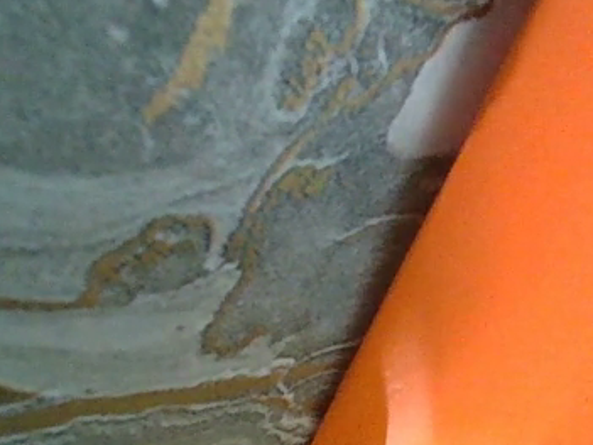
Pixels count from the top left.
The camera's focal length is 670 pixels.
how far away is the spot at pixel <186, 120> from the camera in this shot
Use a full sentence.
From the viewpoint of this photo, the spot at pixel <186, 120> is 4.6 cm away.
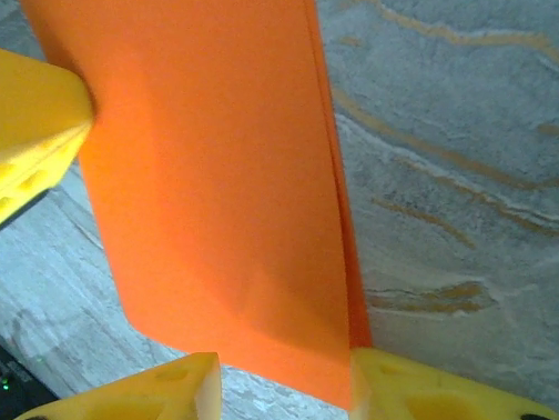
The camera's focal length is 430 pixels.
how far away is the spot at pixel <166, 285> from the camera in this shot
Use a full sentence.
From the viewpoint of this photo, the spot at pixel <166, 285> is 13.9 cm away.
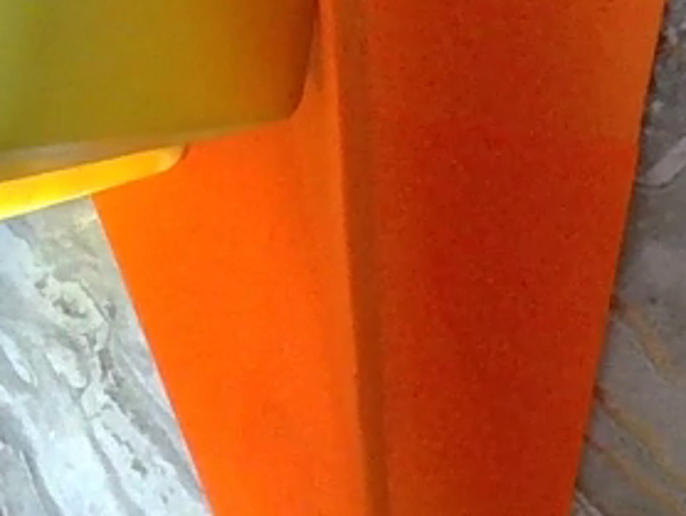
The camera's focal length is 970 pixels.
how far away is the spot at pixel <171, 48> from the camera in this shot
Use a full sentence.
From the viewpoint of this photo, the spot at pixel <171, 48> is 6.8 cm away.
